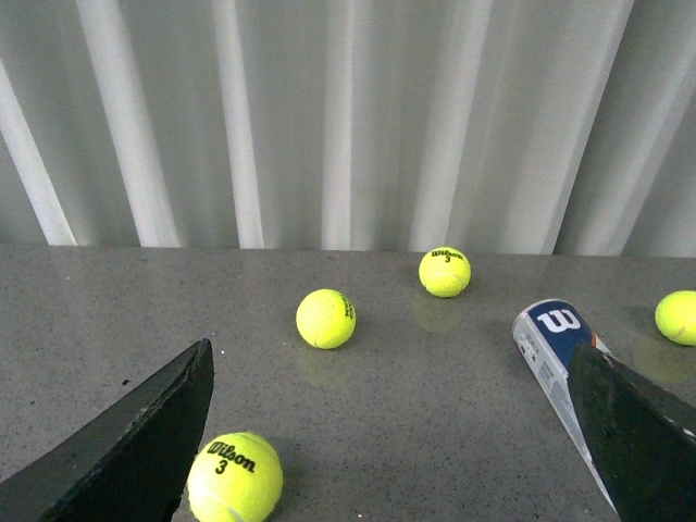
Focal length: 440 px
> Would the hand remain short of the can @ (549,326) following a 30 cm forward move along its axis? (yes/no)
No
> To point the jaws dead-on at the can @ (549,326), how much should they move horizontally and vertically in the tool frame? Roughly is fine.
Move 0.19 m right and 0.19 m down.
